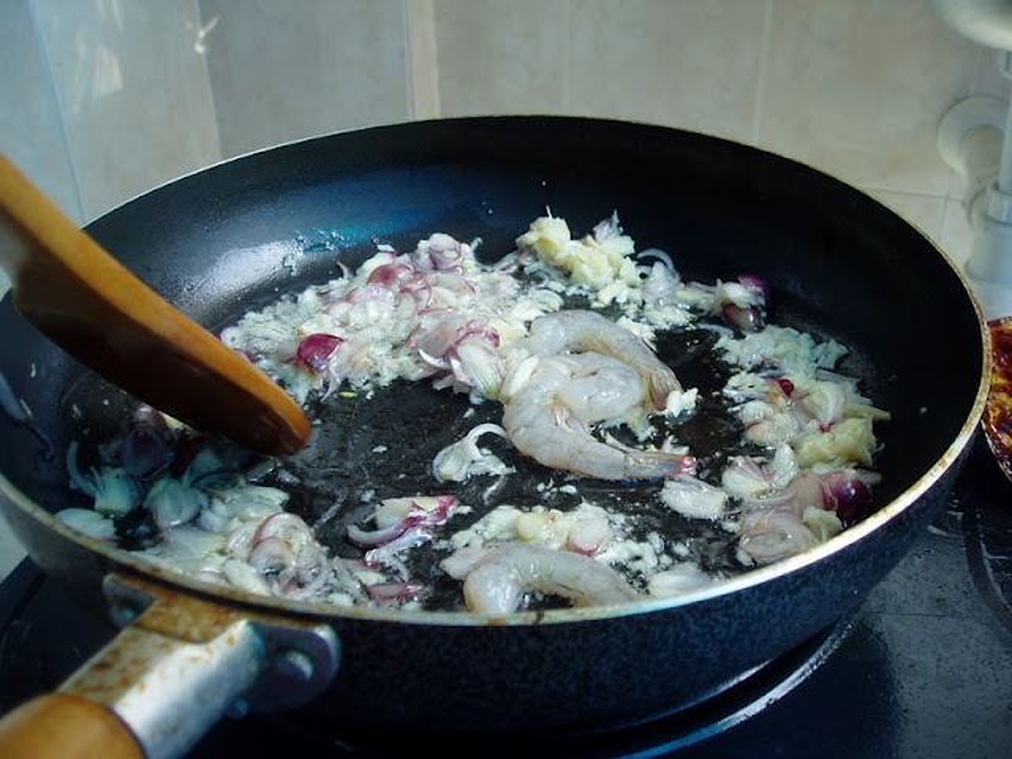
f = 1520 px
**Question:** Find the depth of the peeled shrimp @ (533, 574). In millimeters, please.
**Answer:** 364

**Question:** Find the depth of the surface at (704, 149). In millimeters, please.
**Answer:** 494

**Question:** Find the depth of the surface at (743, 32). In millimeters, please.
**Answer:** 545

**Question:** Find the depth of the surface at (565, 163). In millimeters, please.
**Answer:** 516

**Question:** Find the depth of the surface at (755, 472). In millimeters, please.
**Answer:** 402

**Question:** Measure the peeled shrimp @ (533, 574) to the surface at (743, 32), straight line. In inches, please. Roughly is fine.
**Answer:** 10

